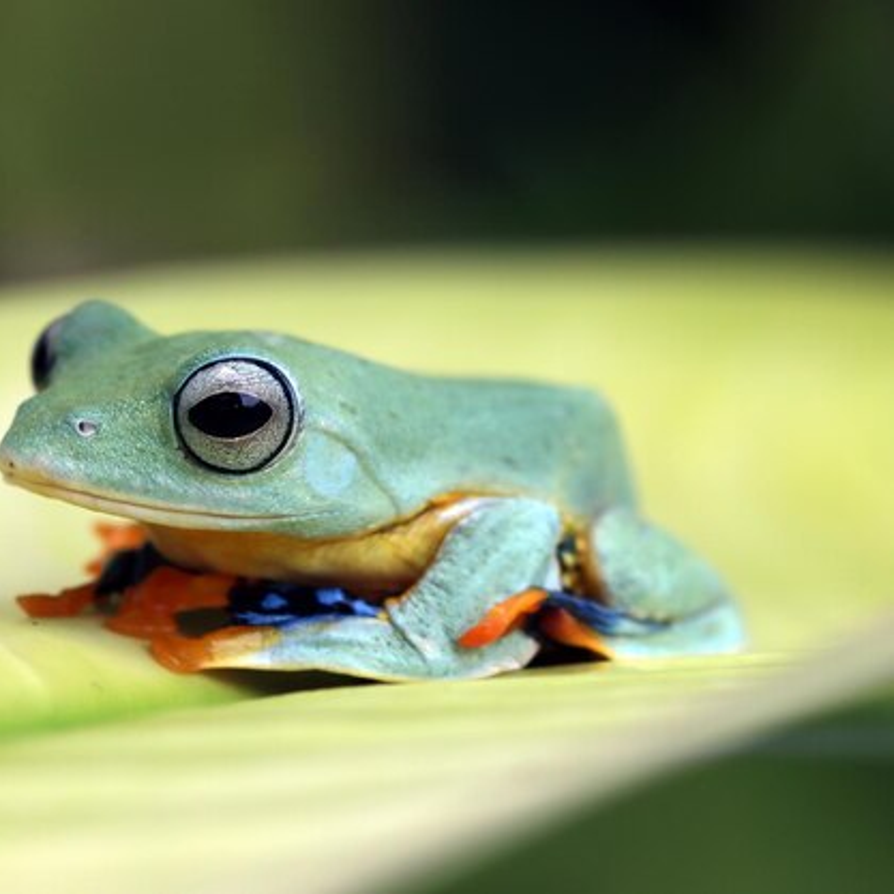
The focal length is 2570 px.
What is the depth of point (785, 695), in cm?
13.8
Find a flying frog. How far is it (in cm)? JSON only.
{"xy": [350, 509], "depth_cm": 20.1}
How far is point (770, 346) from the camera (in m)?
0.267
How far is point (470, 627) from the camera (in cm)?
19.5
